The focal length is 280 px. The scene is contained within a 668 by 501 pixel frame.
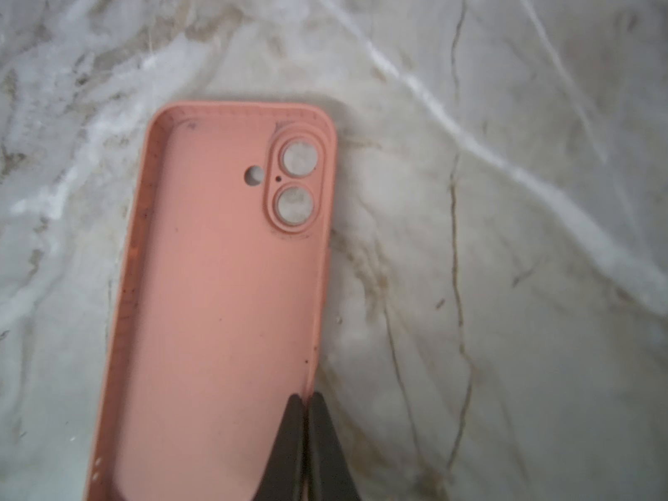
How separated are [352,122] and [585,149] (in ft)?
0.272

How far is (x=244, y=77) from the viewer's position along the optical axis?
0.376 feet

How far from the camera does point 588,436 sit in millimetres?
98

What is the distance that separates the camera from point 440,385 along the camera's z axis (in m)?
0.100

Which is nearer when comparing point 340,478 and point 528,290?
point 340,478

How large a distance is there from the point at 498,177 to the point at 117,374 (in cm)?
15.7

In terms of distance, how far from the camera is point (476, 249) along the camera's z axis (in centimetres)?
10.5

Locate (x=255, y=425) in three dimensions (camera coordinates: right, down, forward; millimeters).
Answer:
(-28, 58, 98)

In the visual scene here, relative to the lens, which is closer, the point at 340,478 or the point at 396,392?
the point at 340,478

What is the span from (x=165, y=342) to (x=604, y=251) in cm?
15.8

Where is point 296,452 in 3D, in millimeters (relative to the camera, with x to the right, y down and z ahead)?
(-9, 46, 68)

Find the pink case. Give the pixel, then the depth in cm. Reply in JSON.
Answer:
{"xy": [223, 282], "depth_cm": 10.3}

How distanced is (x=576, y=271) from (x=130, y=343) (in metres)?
0.162

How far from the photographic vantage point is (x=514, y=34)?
0.115 meters

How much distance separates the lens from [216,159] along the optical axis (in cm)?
10.9

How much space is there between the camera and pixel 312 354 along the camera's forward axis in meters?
0.097

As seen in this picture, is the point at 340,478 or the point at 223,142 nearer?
the point at 340,478

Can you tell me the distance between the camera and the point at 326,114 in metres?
0.105
